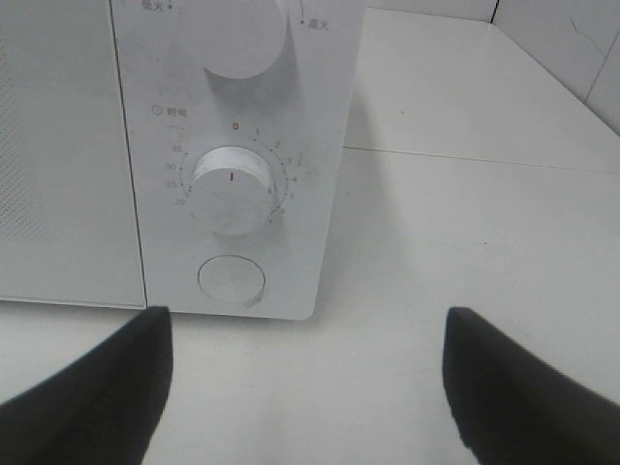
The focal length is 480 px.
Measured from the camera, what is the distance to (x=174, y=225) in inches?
9.52

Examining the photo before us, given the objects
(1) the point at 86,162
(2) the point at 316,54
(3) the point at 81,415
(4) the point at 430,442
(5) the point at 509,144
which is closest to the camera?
(3) the point at 81,415

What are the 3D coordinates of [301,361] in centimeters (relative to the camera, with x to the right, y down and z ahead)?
(-0.5, 8.6, 28.1)

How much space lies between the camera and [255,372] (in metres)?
0.272

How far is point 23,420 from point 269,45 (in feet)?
0.464

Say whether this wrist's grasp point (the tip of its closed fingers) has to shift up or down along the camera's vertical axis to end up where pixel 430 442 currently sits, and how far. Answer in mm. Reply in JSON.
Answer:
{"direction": "down", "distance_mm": 86}

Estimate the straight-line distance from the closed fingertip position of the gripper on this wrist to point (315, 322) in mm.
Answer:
191

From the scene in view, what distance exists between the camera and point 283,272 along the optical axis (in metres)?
0.261

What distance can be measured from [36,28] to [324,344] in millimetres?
217

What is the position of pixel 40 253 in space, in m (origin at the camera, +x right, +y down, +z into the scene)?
(-0.141, 0.021, 0.254)

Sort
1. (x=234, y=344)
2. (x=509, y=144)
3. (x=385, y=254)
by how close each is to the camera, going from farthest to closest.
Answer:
(x=509, y=144) → (x=385, y=254) → (x=234, y=344)

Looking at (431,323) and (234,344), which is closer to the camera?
(234,344)

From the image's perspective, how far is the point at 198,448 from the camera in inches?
9.20

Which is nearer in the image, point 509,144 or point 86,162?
point 86,162

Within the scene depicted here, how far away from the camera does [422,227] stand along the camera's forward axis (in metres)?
0.406

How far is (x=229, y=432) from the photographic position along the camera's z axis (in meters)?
0.242

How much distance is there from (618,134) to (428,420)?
1.760 feet

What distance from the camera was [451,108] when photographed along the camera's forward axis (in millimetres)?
630

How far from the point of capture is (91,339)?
27.7 cm

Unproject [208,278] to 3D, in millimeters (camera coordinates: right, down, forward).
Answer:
(-55, 35, 263)

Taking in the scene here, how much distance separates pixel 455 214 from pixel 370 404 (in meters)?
0.217

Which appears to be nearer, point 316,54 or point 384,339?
point 316,54

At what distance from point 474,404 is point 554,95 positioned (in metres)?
0.721

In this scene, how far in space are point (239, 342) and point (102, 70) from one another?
0.550 feet

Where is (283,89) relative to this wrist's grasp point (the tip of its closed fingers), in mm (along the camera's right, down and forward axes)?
(-11, -83, 80)

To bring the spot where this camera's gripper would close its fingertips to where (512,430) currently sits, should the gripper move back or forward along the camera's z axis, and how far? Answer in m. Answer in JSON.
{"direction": "back", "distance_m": 0.032}

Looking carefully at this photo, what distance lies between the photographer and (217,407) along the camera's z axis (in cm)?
25.2
